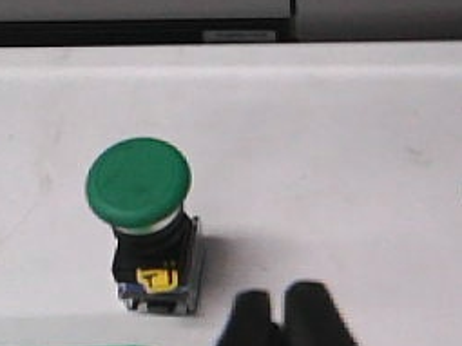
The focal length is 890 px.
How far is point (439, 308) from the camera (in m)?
0.368
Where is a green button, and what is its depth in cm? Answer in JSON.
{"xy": [142, 178], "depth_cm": 32.2}
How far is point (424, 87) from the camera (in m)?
0.444
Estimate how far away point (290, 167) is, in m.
0.417
